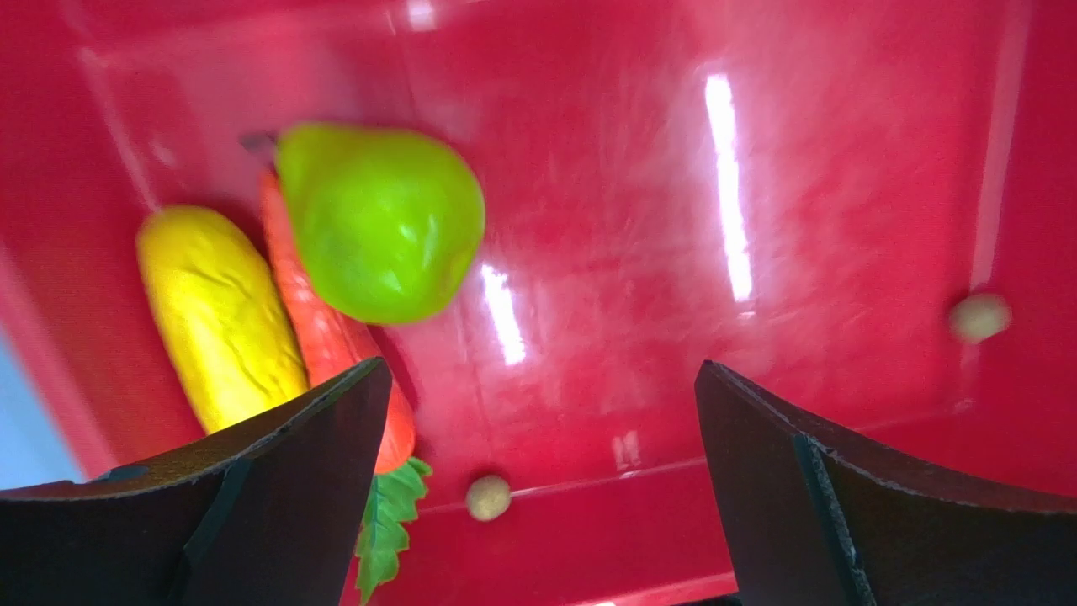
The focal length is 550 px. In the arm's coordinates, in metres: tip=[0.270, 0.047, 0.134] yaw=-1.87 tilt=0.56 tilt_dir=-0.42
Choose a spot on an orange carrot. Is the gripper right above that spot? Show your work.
Orange carrot: pixel (338, 343)
Going straight down, the gripper lands at: (527, 267)
Offset right in the image ≈ -0.083 m
Offset up in the image ≈ -0.025 m
Image right, in the arm's axes = (cos(yaw), sin(yaw)) = (cos(-1.87), sin(-1.87)) = (-0.295, -0.956)
Image up, in the arm's axes = (-sin(yaw), cos(yaw)) = (0.956, -0.295)
Move = offset right × image right + offset up × image up = -0.083 × (-0.295, -0.956) + (-0.025) × (0.956, -0.295) = (0.001, 0.087) m
Goal = tip + move = (0.270, 0.047) + (0.001, 0.087) = (0.271, 0.134) m
Distance to move = √(0.001² + 0.087²) = 0.087 m
Lined up (within 0.02 m)? 0.087 ≥ 0.02, so no
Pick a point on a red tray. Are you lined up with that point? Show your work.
Red tray: pixel (776, 167)
Going straight down, the gripper lands at: (527, 267)
Offset right in the image ≈ 0.118 m
Offset up in the image ≈ 0.048 m
Image right, in the arm's axes = (cos(yaw), sin(yaw)) = (cos(-1.87), sin(-1.87)) = (-0.295, -0.956)
Image up, in the arm's axes = (-sin(yaw), cos(yaw)) = (0.956, -0.295)
Move = offset right × image right + offset up × image up = 0.118 × (-0.295, -0.956) + 0.048 × (0.956, -0.295) = (0.011, -0.127) m
Goal = tip + move = (0.270, 0.047) + (0.011, -0.127) = (0.281, -0.080) m
Distance to move = √(0.011² + (-0.127)²) = 0.127 m
Lined up (within 0.02 m)? 0.127 ≥ 0.02, so no
